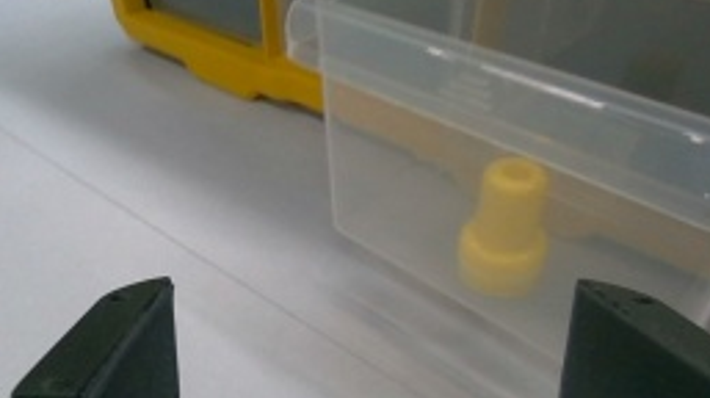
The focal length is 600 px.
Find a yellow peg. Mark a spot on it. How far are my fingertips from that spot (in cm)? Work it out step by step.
Where the fingertips would meet: at (364, 324), depth ≈ 11.2 cm
Yellow peg: at (501, 236), depth ≈ 16.2 cm
Ahead = object depth - fingertip depth = 16.2 - 11.2 = 5.0 cm
Right of the fingertips ≈ 4.1 cm
Down from the fingertips ≈ -2.1 cm
Total distance = √(ahead² + right² + down²) = √(5.0² + 4.1² + (-2.1)²) = 6.8 cm
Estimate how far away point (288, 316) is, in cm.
22.0
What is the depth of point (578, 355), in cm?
9.6
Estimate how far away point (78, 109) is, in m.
0.34
